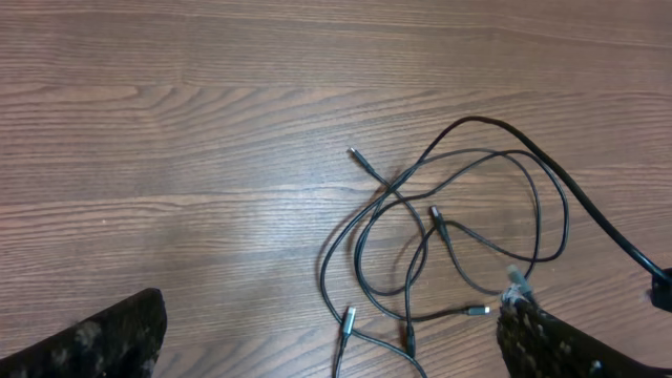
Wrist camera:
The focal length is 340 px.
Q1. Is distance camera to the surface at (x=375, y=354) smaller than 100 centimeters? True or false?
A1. true

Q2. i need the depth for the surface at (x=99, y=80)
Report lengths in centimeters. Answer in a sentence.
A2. Looking through the camera, the surface at (x=99, y=80) is about 36.3 centimeters away.

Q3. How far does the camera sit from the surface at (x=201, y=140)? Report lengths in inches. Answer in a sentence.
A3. Looking through the camera, the surface at (x=201, y=140) is about 15.0 inches away.

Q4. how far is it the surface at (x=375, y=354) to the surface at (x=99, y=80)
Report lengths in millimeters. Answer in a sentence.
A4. In the real scene, the surface at (x=375, y=354) and the surface at (x=99, y=80) are separated by 430 millimeters, point to point.

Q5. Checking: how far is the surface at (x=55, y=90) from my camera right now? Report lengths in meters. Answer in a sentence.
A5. From the viewpoint of this photo, the surface at (x=55, y=90) is 0.351 meters away.

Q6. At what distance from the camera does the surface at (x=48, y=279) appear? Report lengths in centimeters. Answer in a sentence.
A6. Seen from the camera, the surface at (x=48, y=279) lies at a depth of 32.5 centimeters.

